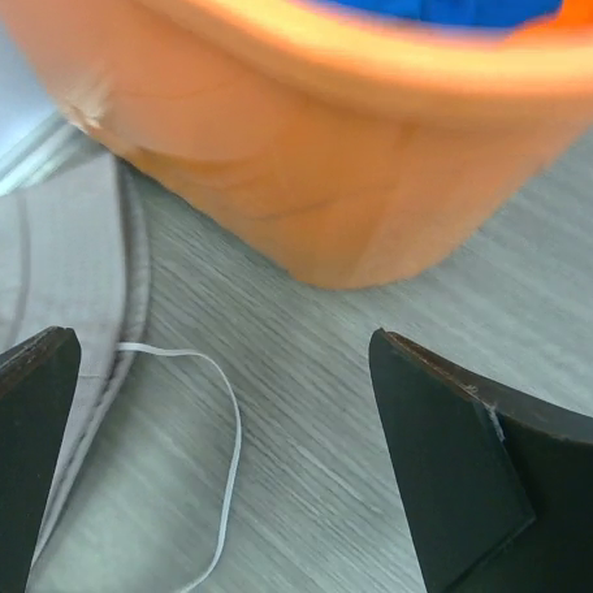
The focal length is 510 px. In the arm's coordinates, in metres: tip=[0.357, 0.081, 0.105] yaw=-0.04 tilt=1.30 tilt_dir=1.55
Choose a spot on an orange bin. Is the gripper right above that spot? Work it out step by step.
Orange bin: pixel (351, 141)
Where the gripper would land: (233, 404)
Error right in the image ≈ 0.032 m
Error up in the image ≈ 0.035 m
Image right, in the arm's axes = (cos(yaw), sin(yaw)) = (cos(-0.04), sin(-0.04)) = (0.999, -0.040)
Image up, in the arm's axes = (-sin(yaw), cos(yaw)) = (0.040, 0.999)
Move = error right · image right + error up · image up = 0.032 · (0.999, -0.040) + 0.035 · (0.040, 0.999) = (0.033, 0.034) m
New position = tip + move = (0.357, 0.081) + (0.033, 0.034) = (0.390, 0.115) m
Length of the move = √(0.033² + 0.034²) = 0.047 m
Lined up (within 0.02 m)? 0.047 ≥ 0.02, so no
